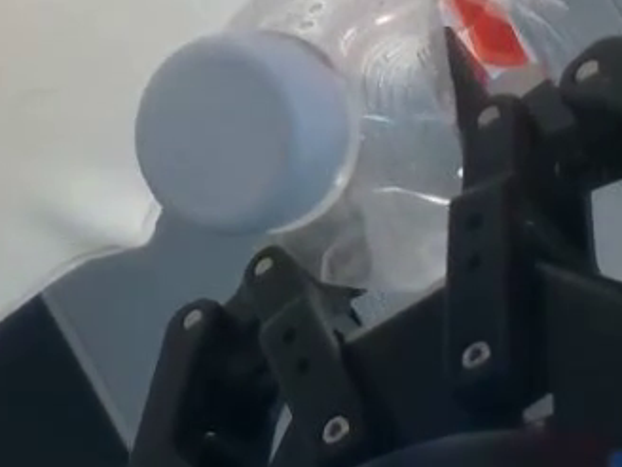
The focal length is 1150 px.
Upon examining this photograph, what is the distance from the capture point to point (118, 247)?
0.790 metres

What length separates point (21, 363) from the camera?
4.530 ft

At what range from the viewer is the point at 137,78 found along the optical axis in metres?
0.577

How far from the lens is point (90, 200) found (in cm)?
70.2

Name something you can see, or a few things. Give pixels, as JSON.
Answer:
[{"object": "white cap", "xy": [247, 131]}]

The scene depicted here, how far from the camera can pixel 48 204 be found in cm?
67.1

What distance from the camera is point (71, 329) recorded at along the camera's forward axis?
4.922 ft

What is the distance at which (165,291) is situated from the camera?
1.453 m

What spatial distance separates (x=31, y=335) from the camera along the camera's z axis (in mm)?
1418

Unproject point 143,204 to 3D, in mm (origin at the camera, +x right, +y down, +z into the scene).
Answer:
(-113, -20, 769)
